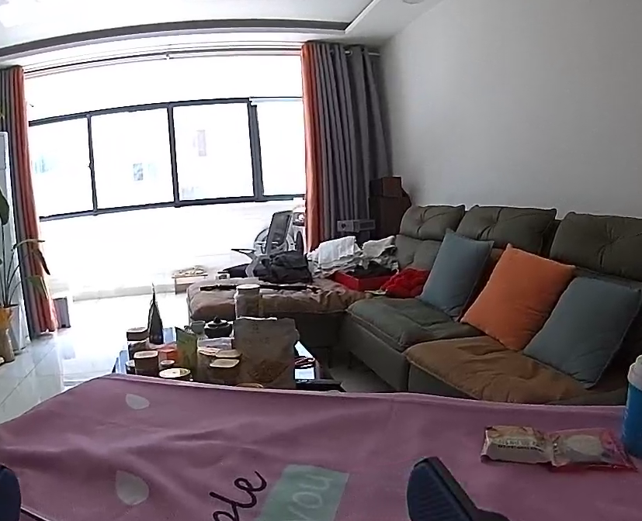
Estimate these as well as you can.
* **pixel column 219, row 138 rearward offset from pixel column 555, row 169 (meters):** 3.00
* **pixel column 105, row 70 rearward offset from pixel column 432, row 72 (meters):** 0.57
* **pixel column 258, row 63 rearward offset from pixel column 91, row 2 (meters):** 1.90
* **distance from pixel column 105, row 70 to pixel column 219, row 138 (meters):** 1.60
* **pixel column 233, row 510 depth value (meters):** 0.27
* **pixel column 233, row 510 ↔ pixel column 432, row 72 distance (meters):** 3.42
* **Euclidean pixel column 555, row 169–pixel column 258, row 63 (meters):** 3.26
